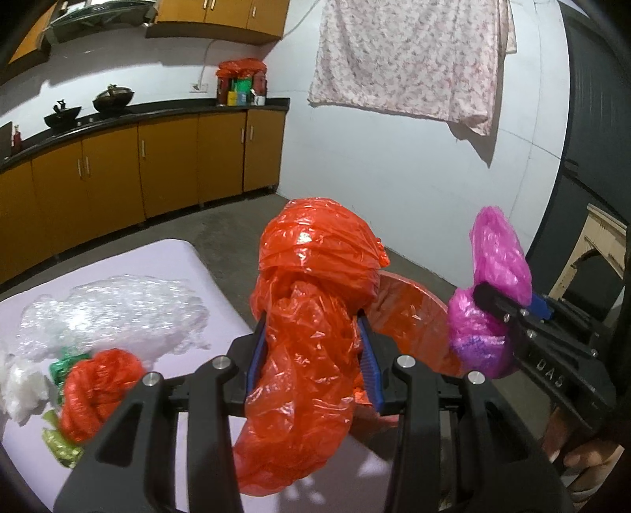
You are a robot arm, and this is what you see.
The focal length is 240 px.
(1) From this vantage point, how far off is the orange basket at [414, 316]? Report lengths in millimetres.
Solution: I'd estimate 389 mm.
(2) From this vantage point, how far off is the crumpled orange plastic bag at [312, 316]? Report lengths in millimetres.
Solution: I'd estimate 91 mm.
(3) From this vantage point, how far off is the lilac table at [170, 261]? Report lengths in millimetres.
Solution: I'd estimate 355 mm.
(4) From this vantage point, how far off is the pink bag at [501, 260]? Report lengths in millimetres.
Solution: I'd estimate 135 mm.
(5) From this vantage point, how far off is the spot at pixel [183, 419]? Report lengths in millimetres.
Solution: I'd estimate 137 mm.
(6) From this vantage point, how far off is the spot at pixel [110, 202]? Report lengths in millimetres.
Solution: I'd estimate 1057 mm.
